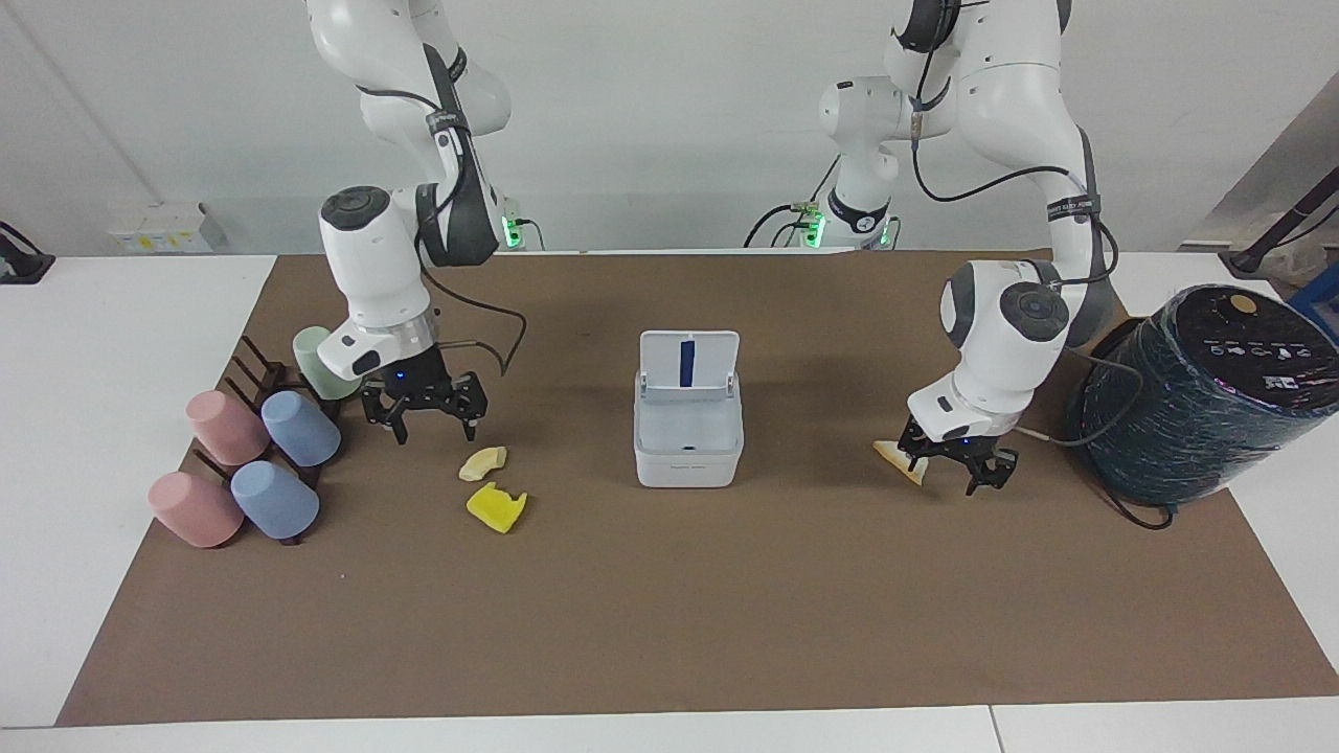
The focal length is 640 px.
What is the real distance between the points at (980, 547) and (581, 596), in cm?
56.3
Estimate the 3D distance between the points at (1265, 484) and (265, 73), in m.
2.18
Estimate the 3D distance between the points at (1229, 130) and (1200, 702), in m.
1.77
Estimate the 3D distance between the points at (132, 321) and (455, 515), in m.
0.72
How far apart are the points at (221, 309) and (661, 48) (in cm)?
111.3
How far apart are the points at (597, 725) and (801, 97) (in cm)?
150.7
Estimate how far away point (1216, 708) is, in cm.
79.9
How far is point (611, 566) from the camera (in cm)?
88.3
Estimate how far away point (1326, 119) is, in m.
2.05
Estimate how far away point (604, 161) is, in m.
1.82
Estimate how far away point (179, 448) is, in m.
0.97
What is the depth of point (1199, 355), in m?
0.80
